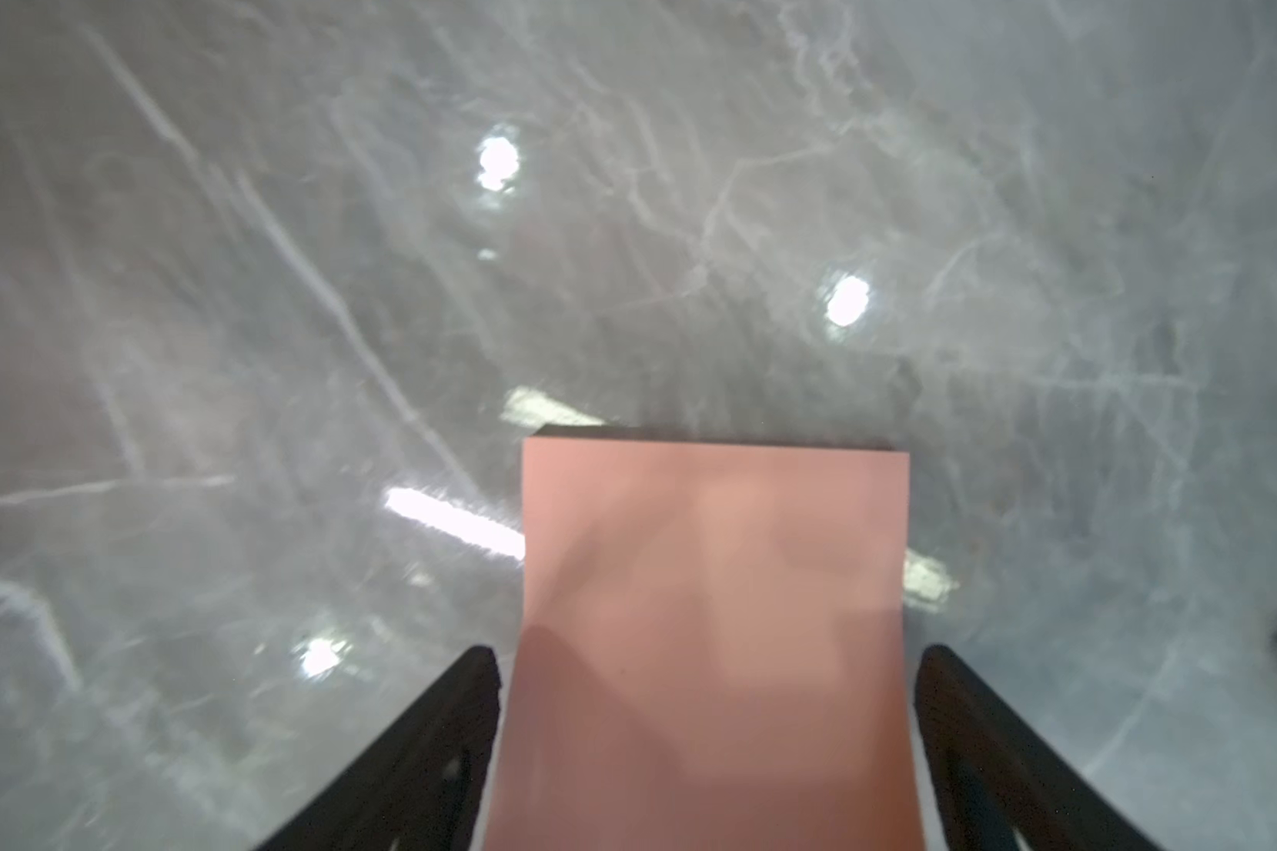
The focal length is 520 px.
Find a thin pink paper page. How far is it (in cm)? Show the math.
Position in the image: (706, 721)
Endpoints: (520, 644), (901, 644)
Apparent span = 901 - 520 = 381 px
True span ≈ 7.7 cm
Distance from the camera = focal length * true span / apparent span = 520 * 7.7 / 381 = 10.5 cm
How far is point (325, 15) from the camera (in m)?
0.103
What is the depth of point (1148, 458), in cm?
10.6
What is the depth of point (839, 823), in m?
0.099
